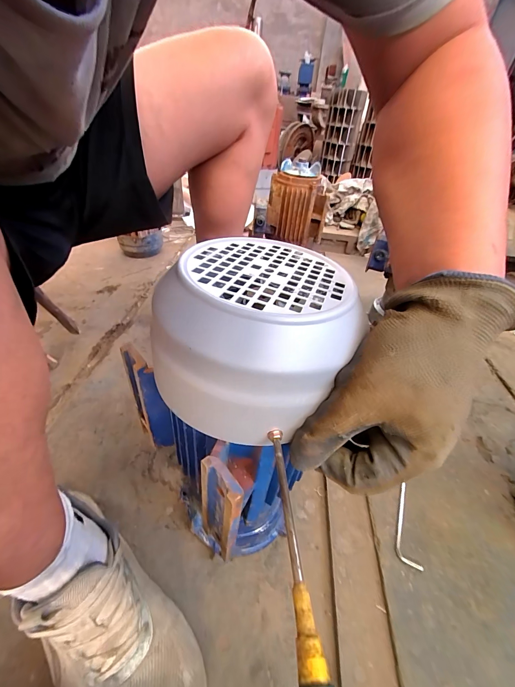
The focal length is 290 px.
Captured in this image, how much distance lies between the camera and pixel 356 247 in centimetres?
133.2

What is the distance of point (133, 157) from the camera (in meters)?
0.44

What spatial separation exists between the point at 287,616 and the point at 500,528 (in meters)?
0.38

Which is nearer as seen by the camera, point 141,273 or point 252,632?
point 252,632

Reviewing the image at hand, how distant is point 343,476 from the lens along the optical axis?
7.67 inches

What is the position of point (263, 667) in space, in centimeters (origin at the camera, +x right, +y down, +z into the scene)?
(0.7, 38.5, 35.0)

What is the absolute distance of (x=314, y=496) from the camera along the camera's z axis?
19.99 inches

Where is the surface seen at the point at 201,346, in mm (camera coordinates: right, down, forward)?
(-33, 2, 177)

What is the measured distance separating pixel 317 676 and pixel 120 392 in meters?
0.62

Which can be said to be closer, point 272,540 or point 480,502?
point 272,540

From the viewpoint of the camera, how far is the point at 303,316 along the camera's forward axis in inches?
7.16

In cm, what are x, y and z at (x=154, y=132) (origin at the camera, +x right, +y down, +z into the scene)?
(-15.5, -31.7, 44.3)

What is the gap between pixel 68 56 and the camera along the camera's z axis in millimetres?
152

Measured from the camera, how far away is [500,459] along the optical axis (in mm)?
598

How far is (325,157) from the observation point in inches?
81.51

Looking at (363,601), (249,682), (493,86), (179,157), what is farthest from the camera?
(179,157)

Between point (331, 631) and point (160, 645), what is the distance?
0.22m

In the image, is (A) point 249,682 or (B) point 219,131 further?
(B) point 219,131

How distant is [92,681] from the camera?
284mm

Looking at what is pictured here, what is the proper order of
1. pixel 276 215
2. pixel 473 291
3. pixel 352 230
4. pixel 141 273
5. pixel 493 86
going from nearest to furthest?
pixel 473 291 → pixel 493 86 → pixel 276 215 → pixel 141 273 → pixel 352 230

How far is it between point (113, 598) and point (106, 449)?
26.9 cm

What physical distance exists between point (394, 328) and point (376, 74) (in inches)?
9.76

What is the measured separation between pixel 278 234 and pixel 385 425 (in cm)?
88.1
